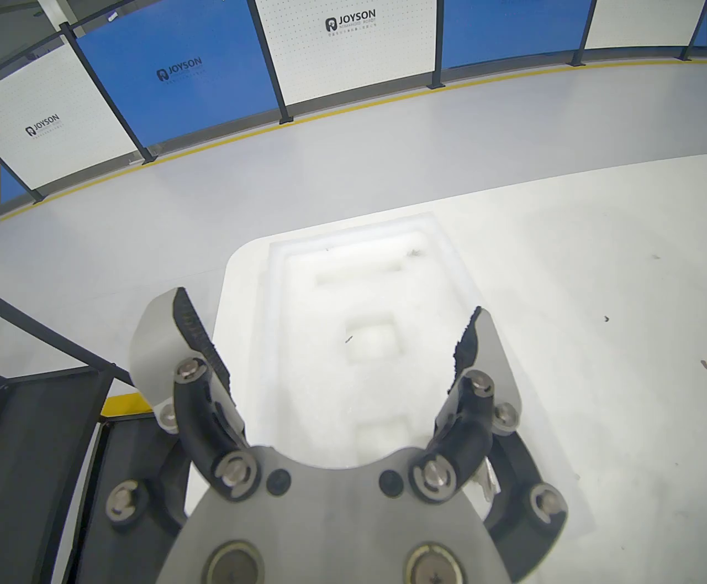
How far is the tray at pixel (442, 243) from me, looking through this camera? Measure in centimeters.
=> 34cm.
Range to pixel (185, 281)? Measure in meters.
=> 1.42m.
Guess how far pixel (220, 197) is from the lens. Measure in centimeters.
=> 185cm.
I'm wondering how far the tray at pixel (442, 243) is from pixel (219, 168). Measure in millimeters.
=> 2322mm.
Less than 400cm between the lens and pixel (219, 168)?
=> Yes.
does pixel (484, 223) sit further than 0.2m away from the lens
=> Yes.
